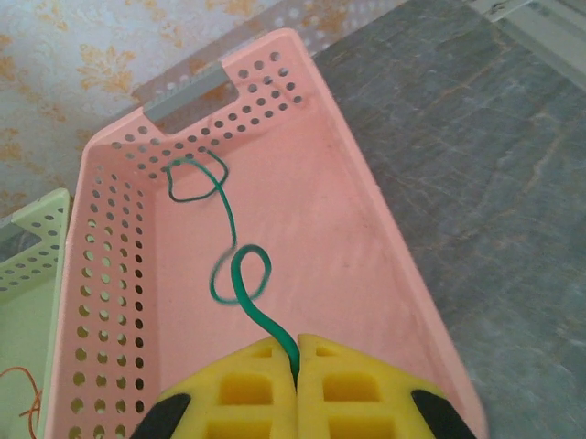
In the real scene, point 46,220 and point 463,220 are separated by 338 mm, point to point.
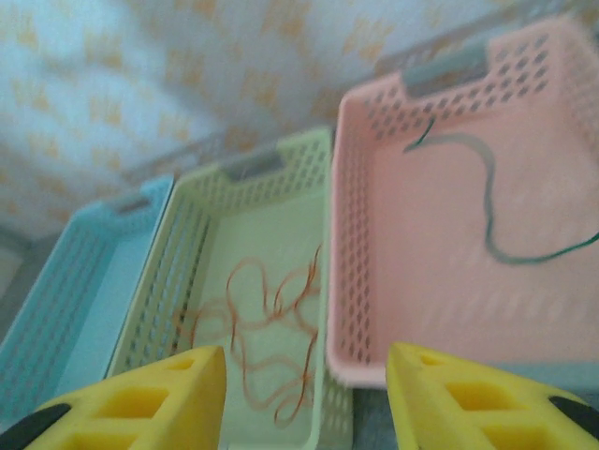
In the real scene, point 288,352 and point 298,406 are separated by 49 mm, point to point.
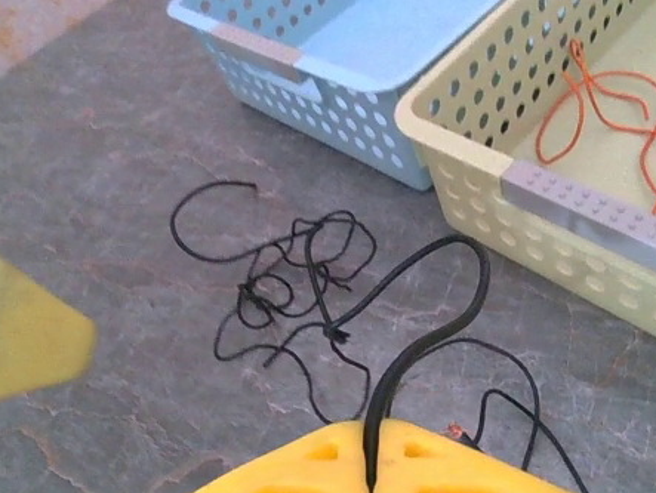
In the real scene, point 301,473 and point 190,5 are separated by 374 mm, point to point.
